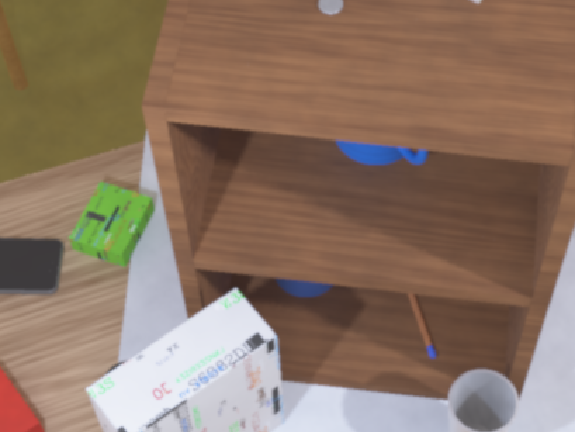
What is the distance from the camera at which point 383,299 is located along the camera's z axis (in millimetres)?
1437

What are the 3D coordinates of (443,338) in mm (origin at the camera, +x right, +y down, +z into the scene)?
(172, 135, 1409)

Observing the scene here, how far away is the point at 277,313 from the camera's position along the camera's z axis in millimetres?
1432

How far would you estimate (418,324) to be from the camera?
4.655 feet

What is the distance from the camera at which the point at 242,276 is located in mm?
1457

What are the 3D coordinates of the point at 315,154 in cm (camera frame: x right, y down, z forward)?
(2.7, -6.0, 125.6)

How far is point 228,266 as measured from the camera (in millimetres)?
1201

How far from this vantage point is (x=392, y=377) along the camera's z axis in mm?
1387

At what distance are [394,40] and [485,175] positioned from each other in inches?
10.14

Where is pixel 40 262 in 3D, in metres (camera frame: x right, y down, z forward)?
(-0.280, 0.053, 1.486)

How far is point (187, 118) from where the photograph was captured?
39.55 inches

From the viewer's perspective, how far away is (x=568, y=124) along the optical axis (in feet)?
3.210

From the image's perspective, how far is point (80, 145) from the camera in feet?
8.399
